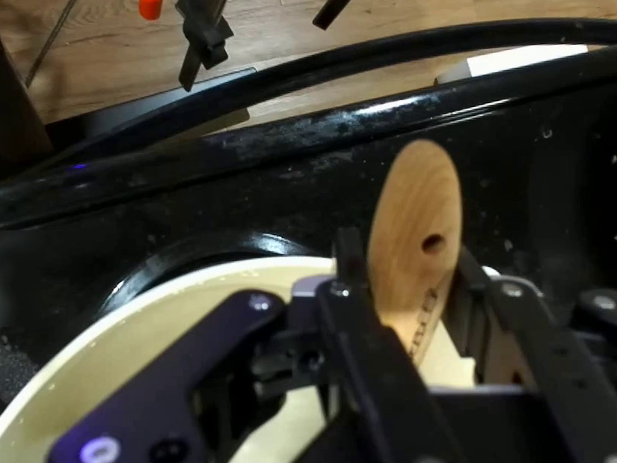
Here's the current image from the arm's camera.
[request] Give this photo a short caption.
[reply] Gripper holding a wooden utensil by a black sink
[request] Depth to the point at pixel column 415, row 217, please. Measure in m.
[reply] 0.142 m.
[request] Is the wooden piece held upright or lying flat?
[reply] It's held roughly upright, with its rounded end at the top.
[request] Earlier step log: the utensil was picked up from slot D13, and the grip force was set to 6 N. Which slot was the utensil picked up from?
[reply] Slot D13
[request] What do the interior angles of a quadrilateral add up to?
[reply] 360 degrees
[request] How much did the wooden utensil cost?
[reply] The photo can't show what it cost, so I can't tell.
